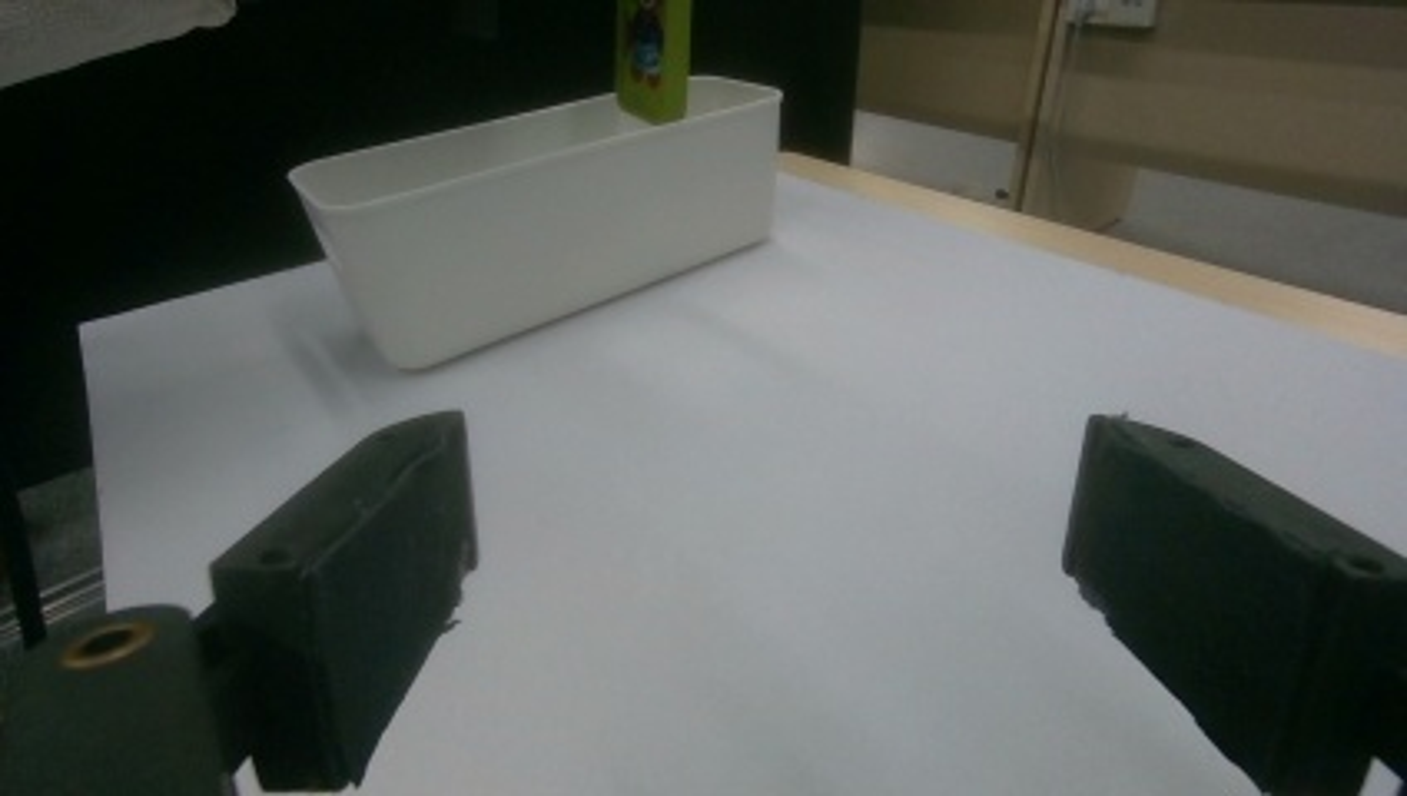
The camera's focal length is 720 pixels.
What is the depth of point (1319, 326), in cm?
39.5
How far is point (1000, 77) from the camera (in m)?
1.68
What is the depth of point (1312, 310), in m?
0.41
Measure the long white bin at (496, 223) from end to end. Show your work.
Real size ≈ 25.8 cm
Opposite edges: (335, 271), (775, 172)
Apparent size = √((775 − 335)² + (271 − 172)²) = 451 px
